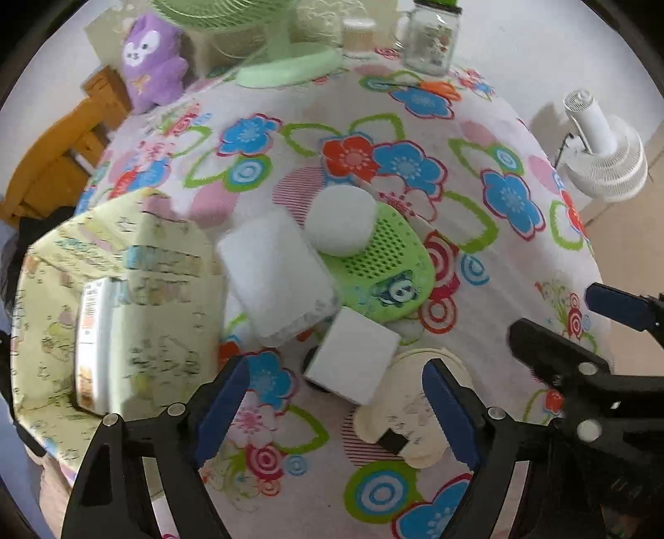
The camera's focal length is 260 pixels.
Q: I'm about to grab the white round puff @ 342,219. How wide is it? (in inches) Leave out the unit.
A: 1.8
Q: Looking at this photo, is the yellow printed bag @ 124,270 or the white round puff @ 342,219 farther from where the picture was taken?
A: white round puff
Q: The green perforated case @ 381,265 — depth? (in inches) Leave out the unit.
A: 6.8
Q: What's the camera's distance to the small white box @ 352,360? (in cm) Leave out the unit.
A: 13.4
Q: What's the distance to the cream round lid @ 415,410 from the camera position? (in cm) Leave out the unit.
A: 14.2
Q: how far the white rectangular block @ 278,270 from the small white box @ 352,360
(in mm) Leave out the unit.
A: 69
